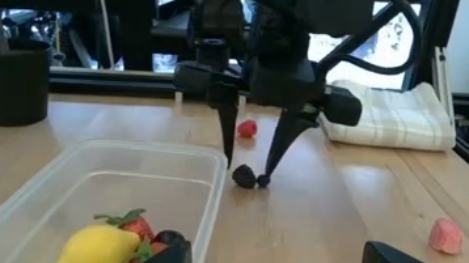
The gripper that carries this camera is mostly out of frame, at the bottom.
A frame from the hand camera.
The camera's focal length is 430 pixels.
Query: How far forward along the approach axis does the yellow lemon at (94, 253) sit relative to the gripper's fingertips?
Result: roughly 15.5 cm
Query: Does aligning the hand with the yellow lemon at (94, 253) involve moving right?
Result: nope
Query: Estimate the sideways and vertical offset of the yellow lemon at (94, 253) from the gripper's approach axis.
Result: left: 10.8 cm, then down: 8.3 cm
